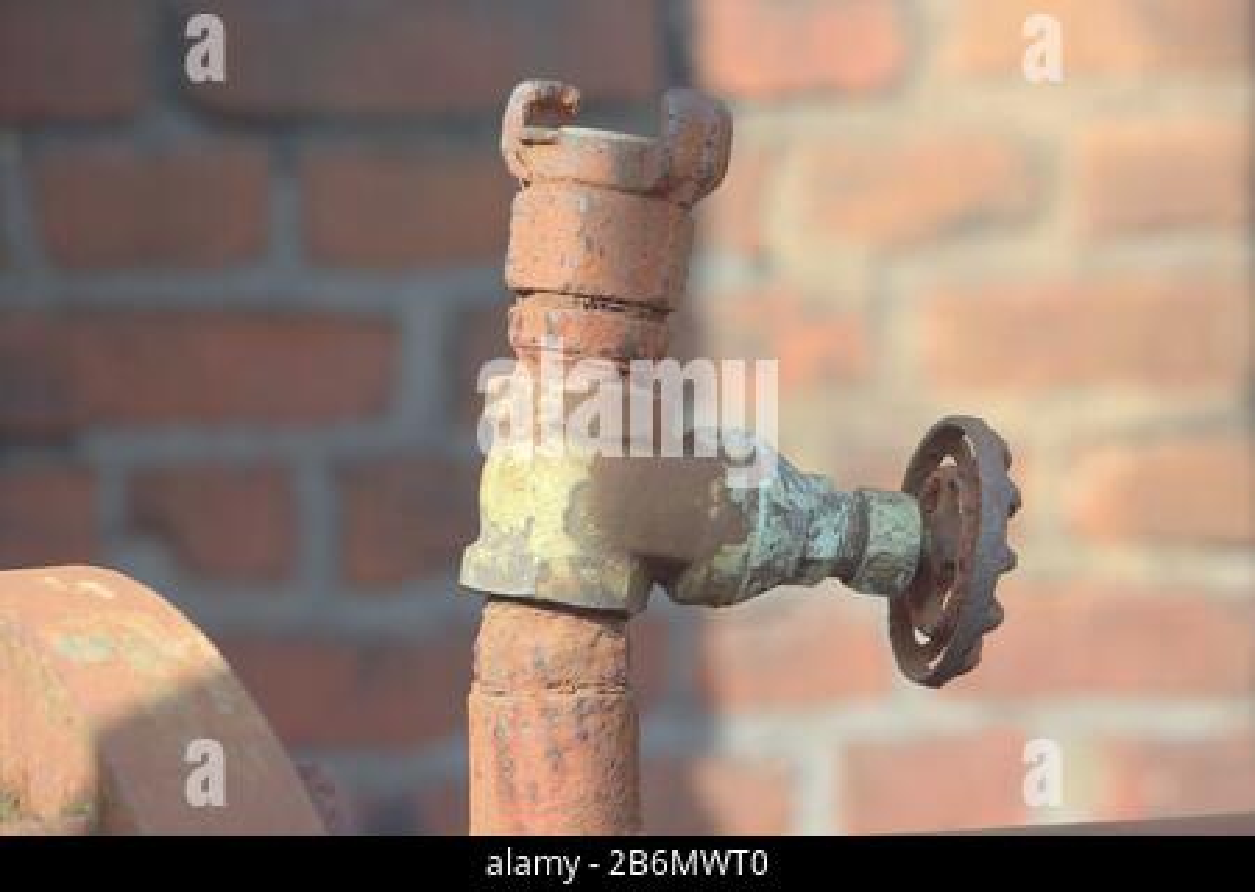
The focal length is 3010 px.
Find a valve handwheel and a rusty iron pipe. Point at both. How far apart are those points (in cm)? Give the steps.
Valve handwheel: pixel (955, 550), depth ≈ 81.7 cm
Rusty iron pipe: pixel (662, 505), depth ≈ 81.0 cm
Offset in the image plane ≈ 8.0 cm
Depth offset = 81.7 - 81.0 = 0.7 cm
Straight-line distance = √(offset in the image plane² + depth offset²) = √(8.0² + 0.7²) = 8.0 cm
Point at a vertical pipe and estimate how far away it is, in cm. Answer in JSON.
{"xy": [553, 723], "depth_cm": 79.3}
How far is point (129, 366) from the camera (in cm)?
112.6
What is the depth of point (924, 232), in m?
1.155
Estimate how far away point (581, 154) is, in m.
0.800
